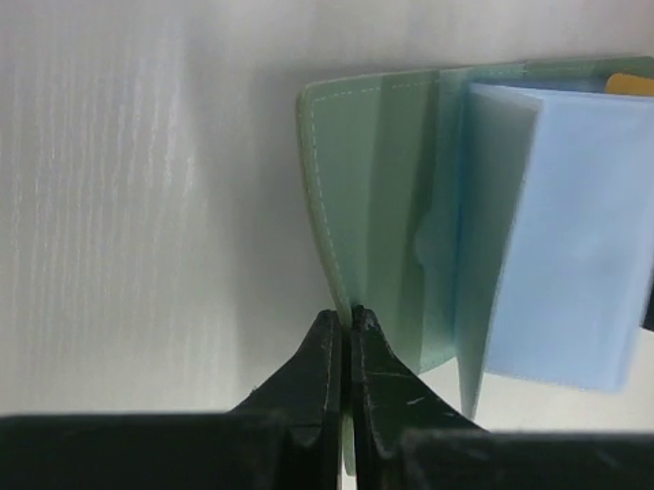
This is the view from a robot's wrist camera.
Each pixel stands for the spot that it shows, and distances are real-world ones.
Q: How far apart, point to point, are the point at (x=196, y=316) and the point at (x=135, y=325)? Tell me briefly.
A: It comes to 17 millimetres.
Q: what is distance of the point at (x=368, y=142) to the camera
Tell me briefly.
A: It's 146 millimetres away.
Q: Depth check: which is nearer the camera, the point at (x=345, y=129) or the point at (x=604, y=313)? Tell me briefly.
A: The point at (x=345, y=129), I think.
